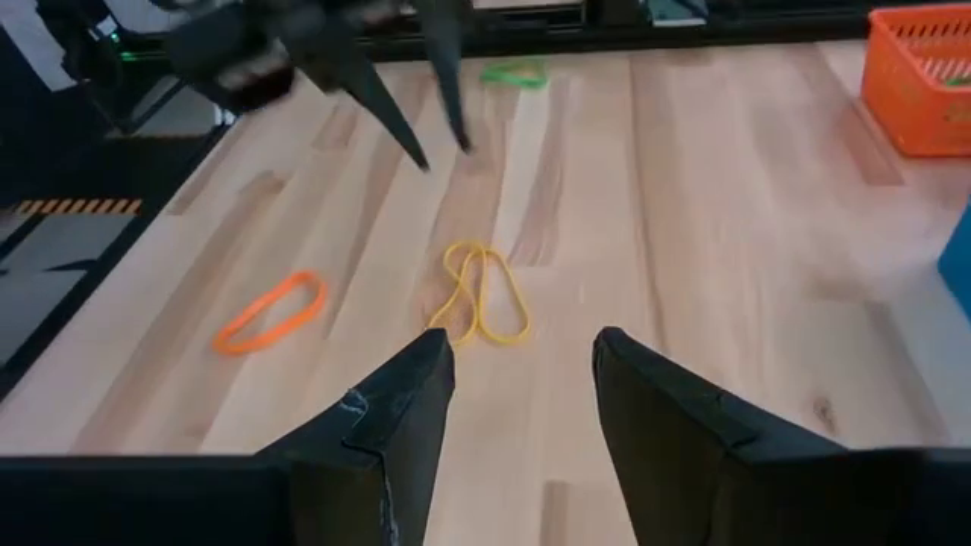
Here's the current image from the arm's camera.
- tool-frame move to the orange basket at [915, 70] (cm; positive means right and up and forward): [+26.0, +6.4, +23.4]
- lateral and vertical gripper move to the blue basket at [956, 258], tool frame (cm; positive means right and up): [+23.6, -2.9]
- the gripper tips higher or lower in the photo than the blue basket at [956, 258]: lower
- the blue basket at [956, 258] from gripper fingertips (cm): 27.8
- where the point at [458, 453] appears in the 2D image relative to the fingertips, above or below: below
